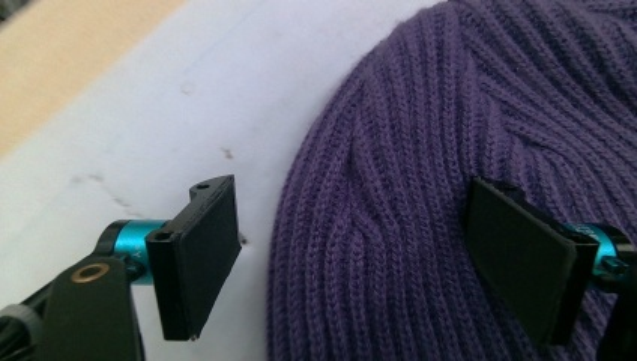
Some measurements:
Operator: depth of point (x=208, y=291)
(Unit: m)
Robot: About 0.077 meters.
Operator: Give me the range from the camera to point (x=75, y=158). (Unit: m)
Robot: About 0.123 meters.
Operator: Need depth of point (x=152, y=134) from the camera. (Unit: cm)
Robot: About 12.3 centimeters.
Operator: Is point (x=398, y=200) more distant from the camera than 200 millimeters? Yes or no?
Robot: No.
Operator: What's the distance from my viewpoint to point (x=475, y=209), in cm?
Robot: About 8.6 centimeters.
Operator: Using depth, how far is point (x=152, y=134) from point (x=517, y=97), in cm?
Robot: About 12.6 centimeters.
